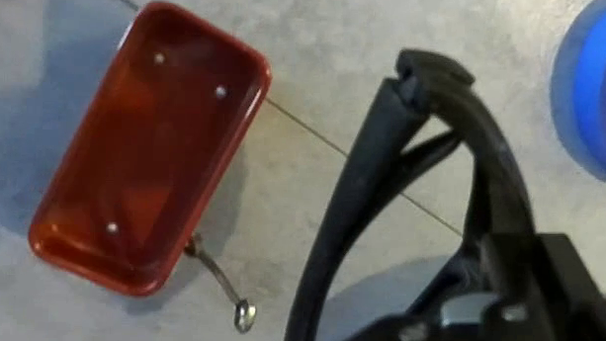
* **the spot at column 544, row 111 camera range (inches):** 12.6
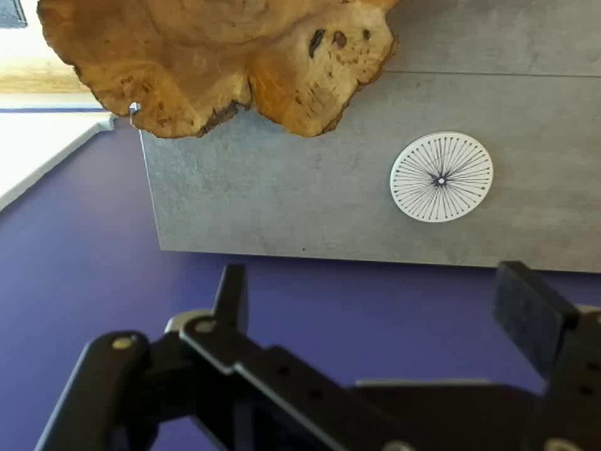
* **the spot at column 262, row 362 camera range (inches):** 3.7
